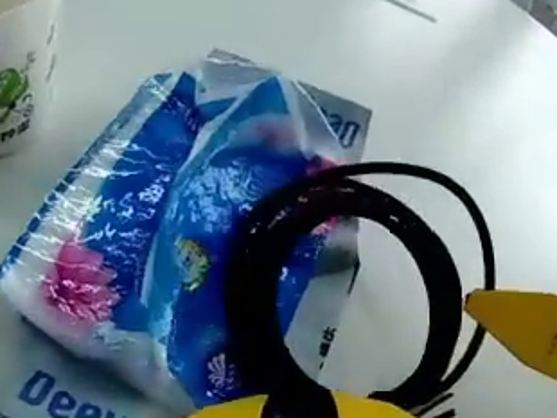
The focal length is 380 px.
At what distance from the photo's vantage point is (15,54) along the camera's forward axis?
0.110 m

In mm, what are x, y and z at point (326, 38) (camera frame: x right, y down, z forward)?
(39, -146, 298)

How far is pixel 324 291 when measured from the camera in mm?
165

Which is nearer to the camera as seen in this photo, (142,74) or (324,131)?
(324,131)

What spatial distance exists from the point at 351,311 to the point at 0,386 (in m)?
0.160

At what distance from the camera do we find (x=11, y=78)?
0.385 ft

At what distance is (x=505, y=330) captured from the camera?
102mm

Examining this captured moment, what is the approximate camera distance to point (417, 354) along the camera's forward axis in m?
0.174

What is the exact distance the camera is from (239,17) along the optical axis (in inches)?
10.75

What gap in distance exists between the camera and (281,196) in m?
0.158

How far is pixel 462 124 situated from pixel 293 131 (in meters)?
0.218

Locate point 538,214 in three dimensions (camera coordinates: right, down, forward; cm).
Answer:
(23.8, 0.2, 29.0)

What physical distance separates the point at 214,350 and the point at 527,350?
0.352ft

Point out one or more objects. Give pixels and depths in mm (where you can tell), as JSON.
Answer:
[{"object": "blue-and-pink tissue pack", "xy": [185, 243], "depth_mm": 132}, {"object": "coiled black cable", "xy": [347, 284]}]

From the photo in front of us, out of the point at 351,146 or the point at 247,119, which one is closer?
the point at 247,119

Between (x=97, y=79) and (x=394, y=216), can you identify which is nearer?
(x=394, y=216)

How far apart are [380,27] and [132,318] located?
0.363 metres

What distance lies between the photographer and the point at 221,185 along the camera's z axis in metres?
0.150
